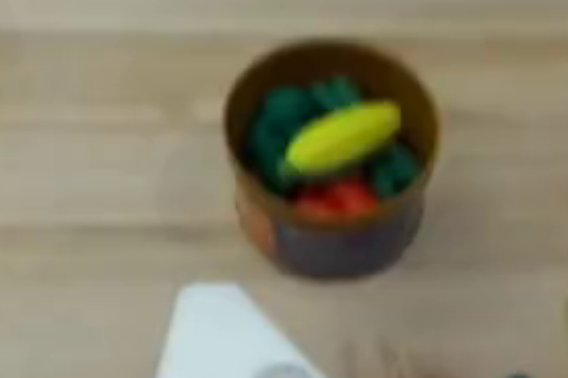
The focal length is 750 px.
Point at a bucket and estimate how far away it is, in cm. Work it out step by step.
Pixel: (327, 248)
Edge pixels: (331, 42), (331, 277)
Size in the image = 277 − 42 = 235 px
Actual size ≈ 16.2 cm
Depth = focal length × actual size ÷ size in the image = 750 × 16.2 ÷ 235 = 51.7 cm
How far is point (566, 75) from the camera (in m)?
0.716
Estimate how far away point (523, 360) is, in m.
0.533
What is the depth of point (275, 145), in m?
0.508
